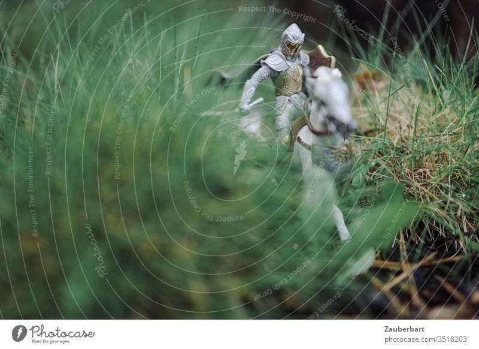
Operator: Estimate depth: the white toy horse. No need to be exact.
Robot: Approx. 44 centimeters
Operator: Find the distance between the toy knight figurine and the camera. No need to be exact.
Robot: Approx. 44 centimeters
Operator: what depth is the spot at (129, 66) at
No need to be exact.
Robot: Approx. 43 centimeters
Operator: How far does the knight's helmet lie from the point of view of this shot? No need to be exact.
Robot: Approx. 44 centimeters
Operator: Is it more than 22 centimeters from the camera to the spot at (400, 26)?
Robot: Yes
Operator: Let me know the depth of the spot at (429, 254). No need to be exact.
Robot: Approx. 44 centimeters
